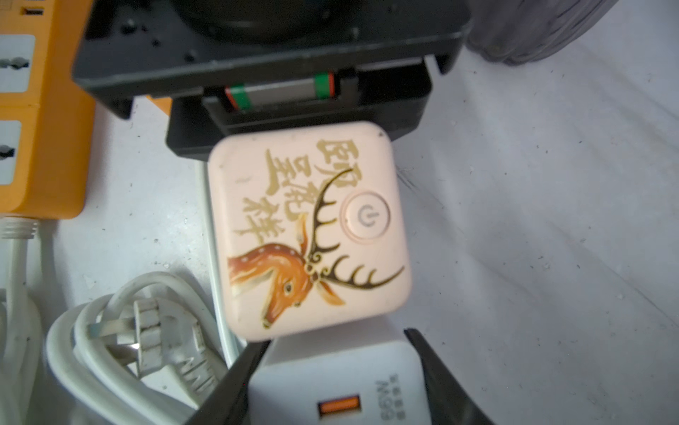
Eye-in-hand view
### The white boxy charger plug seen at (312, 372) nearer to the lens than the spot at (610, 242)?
yes

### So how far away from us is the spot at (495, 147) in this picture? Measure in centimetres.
17.3 centimetres, roughly.

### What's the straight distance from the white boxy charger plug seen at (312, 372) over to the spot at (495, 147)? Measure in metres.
0.184 metres or so.

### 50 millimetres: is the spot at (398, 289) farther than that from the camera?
yes

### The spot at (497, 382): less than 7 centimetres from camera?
no

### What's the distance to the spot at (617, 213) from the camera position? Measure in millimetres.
Roughly 171 millimetres.

